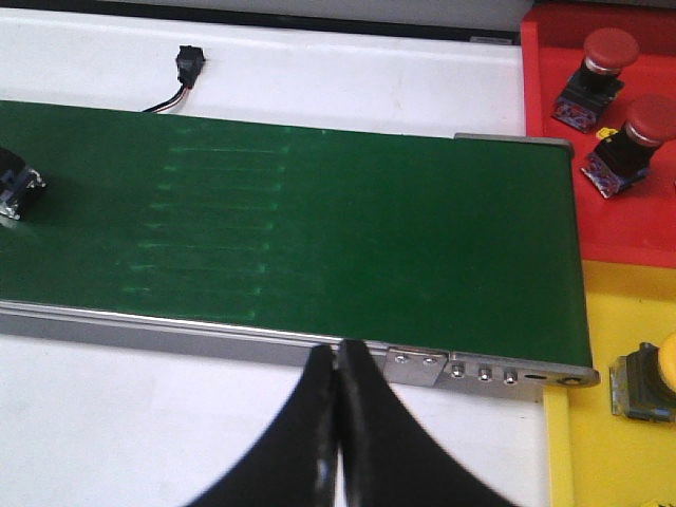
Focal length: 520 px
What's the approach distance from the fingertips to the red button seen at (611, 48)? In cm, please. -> 30.8 centimeters
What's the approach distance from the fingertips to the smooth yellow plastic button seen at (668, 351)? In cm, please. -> 14.3 centimeters
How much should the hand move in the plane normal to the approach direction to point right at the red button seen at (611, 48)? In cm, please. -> Right: 19.4 centimeters; up: 6.9 centimeters
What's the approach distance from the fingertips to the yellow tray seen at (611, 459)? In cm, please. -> 15.7 centimeters
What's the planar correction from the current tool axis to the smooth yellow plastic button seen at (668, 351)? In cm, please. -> Right: 17.2 centimeters; down: 8.1 centimeters
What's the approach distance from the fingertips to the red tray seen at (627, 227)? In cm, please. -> 27.8 centimeters
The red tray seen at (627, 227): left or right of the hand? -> Right
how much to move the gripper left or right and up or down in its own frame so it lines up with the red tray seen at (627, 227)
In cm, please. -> Right: 21.6 centimeters; down: 5.8 centimeters
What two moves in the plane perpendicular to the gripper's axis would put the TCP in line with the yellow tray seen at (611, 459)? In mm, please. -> Right: 165 millimeters; down: 167 millimeters
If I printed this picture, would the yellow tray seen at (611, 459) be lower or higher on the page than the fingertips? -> Lower
